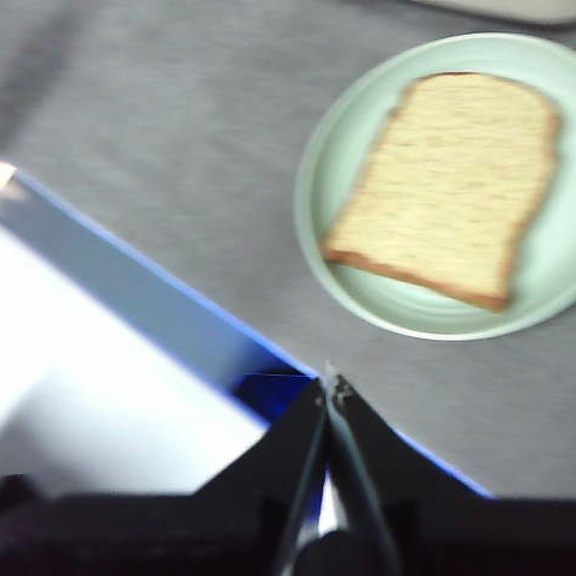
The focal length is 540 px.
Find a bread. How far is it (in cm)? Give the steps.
Location: (457, 173)
Endpoints: (412, 281), (485, 74)
Size in pixels = √((485 - 412)² + (281 - 74)²) = 219 px
True size ≈ 14.2 cm
Depth = focal length · true size / size in pixels = 540 · 14.2 / 219 = 35.0 cm
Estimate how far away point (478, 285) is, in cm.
30.5
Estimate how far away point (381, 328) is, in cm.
34.3
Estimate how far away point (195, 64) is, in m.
0.448
